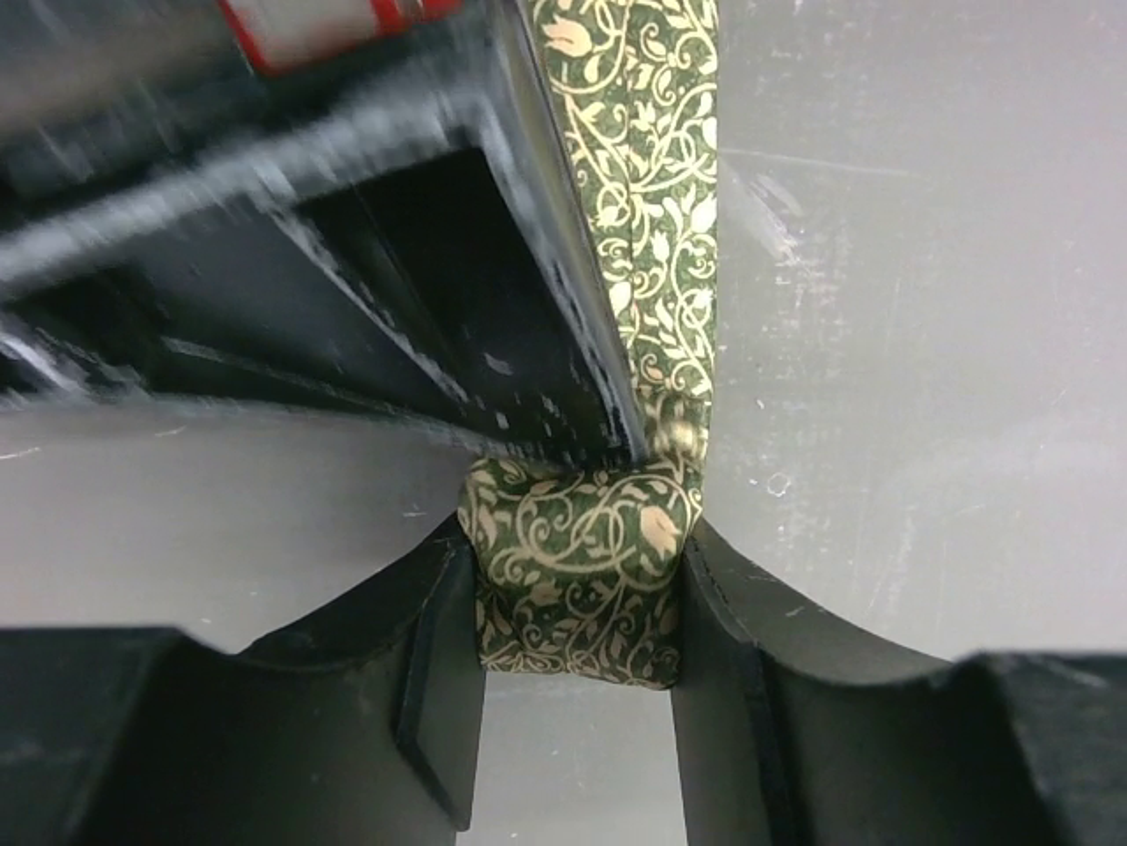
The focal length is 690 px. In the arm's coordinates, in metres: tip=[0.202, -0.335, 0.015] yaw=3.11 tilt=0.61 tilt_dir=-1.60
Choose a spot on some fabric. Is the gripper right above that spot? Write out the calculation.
Fabric: pixel (576, 547)
Going straight down, the gripper lands at: (576, 512)
Offset right in the image ≈ 0.000 m
Offset up in the image ≈ 0.009 m (as if seen from straight overhead; perspective puts the point's pixel below the landing spot)
Image right, in the arm's axes = (cos(yaw), sin(yaw)) = (cos(3.11), sin(3.11)) = (-1.000, 0.032)
Image up, in the arm's axes = (-sin(yaw), cos(yaw)) = (-0.032, -1.000)
Move = offset right × image right + offset up × image up = 0.000 × (-1.000, 0.032) + 0.009 × (-0.032, -1.000) = (0.000, -0.009) m
New position = tip + move = (0.202, -0.335) + (0.000, -0.009) = (0.202, -0.344) m
Distance to move = √(0.000² + (-0.009)²) = 0.009 m
Lined up (within 0.02 m)? 0.009 < 0.02, so yes
